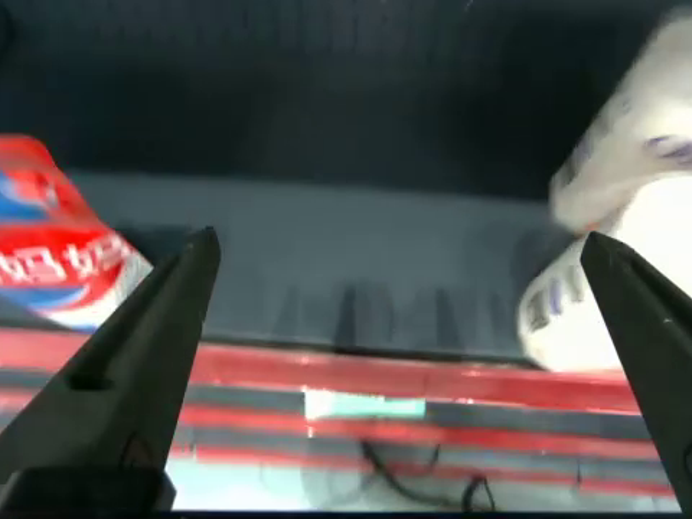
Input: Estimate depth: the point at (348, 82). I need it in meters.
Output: 0.429 meters
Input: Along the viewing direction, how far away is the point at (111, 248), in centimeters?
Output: 26.4 centimeters
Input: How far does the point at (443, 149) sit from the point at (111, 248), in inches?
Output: 10.4 inches
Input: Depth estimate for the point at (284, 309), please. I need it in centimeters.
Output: 34.4 centimeters
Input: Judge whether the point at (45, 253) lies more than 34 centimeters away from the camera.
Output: No
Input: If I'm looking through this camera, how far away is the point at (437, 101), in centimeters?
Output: 42.0 centimeters
